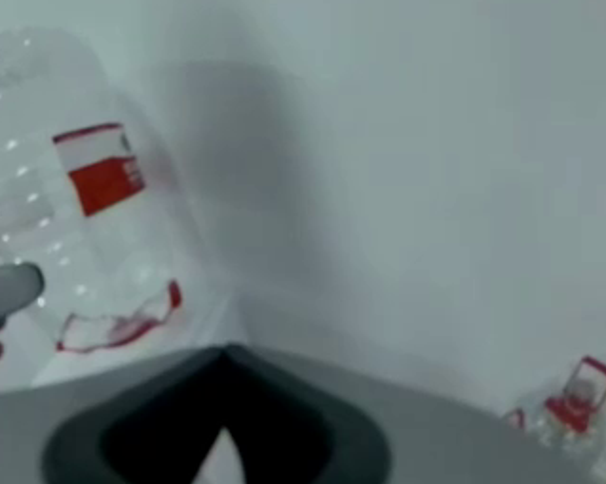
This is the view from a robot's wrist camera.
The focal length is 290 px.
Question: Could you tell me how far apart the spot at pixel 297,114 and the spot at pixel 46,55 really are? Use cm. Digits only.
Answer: 33.0

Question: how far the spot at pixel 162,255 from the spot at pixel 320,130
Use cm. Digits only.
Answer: 29.6

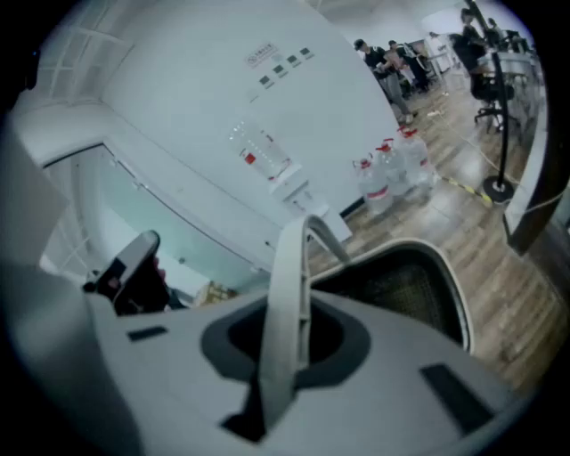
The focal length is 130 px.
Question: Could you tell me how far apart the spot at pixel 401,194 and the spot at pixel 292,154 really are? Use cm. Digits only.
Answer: 103.3

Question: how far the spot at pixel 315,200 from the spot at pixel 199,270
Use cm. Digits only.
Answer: 159.5

